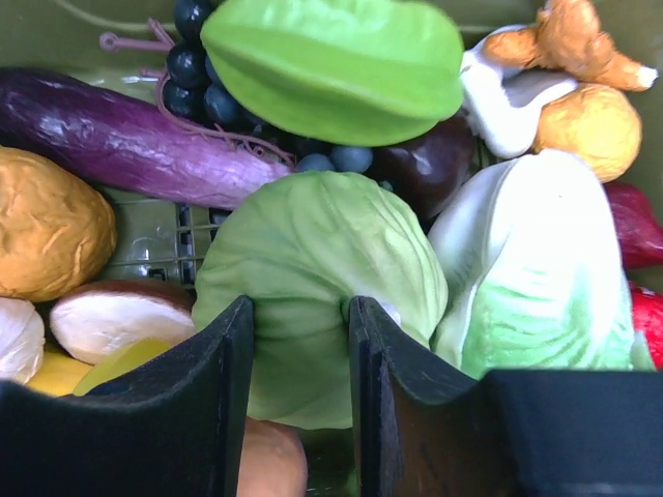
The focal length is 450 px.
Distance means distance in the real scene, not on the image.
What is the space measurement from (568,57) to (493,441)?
0.207 meters

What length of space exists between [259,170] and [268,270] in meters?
0.078

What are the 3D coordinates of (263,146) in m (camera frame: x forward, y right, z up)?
(0.209, -0.032, 0.047)

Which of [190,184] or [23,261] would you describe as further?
[190,184]

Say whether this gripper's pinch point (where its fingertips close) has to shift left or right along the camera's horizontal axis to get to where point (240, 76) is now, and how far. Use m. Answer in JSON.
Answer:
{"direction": "left", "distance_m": 0.024}

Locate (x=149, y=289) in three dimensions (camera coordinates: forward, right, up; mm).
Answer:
(192, -78, -18)

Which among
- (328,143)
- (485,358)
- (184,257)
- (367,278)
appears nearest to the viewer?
(367,278)

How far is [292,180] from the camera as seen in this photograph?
0.153 metres

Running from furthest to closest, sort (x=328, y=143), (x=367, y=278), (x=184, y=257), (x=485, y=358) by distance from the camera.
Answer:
(x=184, y=257) → (x=328, y=143) → (x=485, y=358) → (x=367, y=278)

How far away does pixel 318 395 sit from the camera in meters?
0.149

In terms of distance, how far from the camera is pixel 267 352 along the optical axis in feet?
0.473

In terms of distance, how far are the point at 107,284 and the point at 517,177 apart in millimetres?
180

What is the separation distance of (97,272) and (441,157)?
164 millimetres

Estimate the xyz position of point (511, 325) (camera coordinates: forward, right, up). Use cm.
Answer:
(17.5, 7.0, -3.0)

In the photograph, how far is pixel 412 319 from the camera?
0.148 metres

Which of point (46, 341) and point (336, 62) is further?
point (46, 341)

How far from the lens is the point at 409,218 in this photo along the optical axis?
0.526 feet

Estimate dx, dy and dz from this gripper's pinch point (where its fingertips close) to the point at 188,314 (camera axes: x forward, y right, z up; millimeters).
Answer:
(42, -52, -9)

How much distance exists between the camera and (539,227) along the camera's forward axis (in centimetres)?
18.2

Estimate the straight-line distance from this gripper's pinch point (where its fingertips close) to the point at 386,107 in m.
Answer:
0.075

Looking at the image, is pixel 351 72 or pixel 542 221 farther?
pixel 542 221

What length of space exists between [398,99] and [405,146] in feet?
0.136

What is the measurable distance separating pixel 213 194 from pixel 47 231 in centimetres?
6.9

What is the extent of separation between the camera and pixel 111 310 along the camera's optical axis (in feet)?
0.597

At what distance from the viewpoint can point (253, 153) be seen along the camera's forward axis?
0.208 metres

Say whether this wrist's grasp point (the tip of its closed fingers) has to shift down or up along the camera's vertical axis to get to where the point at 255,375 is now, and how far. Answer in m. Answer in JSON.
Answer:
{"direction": "down", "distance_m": 0.023}

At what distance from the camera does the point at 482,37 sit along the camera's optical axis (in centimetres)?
22.2
